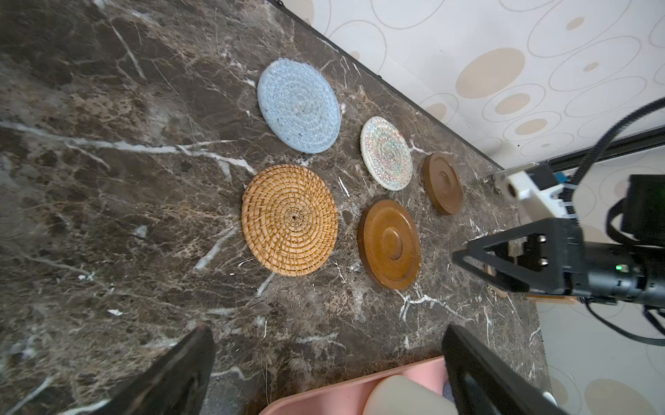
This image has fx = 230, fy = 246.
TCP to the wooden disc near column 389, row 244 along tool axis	19.1 centimeters.
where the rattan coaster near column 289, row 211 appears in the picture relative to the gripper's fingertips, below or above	Above.
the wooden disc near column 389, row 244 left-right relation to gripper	Right.
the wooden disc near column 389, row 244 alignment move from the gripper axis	Right: 8.1 centimeters and down: 9.0 centimeters.
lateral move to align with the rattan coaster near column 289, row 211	Left: 3.7 centimeters.
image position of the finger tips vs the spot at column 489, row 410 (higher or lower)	Higher.
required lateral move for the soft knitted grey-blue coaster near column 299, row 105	Left.
